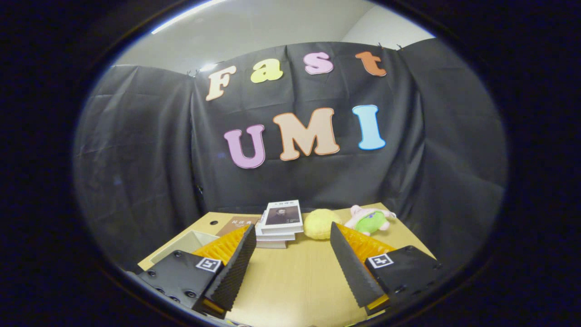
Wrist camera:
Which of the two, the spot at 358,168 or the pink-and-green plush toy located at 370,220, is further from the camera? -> The spot at 358,168 lies farther out.
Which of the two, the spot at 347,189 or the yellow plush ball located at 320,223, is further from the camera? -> The spot at 347,189 lies farther out.
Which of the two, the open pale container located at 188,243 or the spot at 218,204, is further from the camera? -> The spot at 218,204 lies farther out.
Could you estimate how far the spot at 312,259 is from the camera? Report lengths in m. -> 0.356 m, roughly.
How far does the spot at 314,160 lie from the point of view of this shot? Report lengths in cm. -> It's roughly 82.9 cm from the lens.
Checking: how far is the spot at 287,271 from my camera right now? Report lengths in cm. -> Estimated at 32.2 cm.
